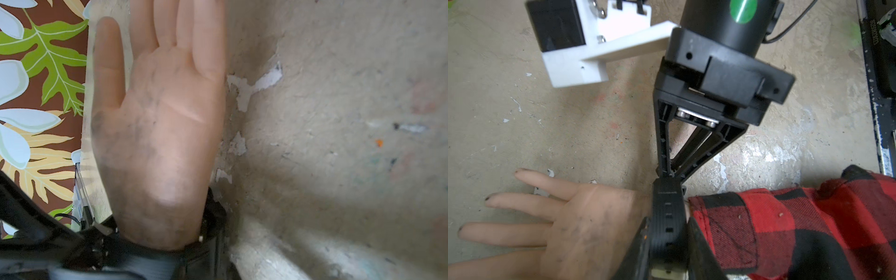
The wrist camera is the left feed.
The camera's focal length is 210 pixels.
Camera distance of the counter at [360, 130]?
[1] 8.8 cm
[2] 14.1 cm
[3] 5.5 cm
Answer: [1]
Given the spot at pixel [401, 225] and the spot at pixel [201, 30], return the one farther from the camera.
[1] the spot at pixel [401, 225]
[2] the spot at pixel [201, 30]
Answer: [2]
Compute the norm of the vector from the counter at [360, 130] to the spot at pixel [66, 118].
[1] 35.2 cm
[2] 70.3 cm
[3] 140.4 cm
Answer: [2]
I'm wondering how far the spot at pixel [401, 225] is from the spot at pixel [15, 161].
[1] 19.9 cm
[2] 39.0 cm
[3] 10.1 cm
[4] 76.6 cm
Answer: [4]
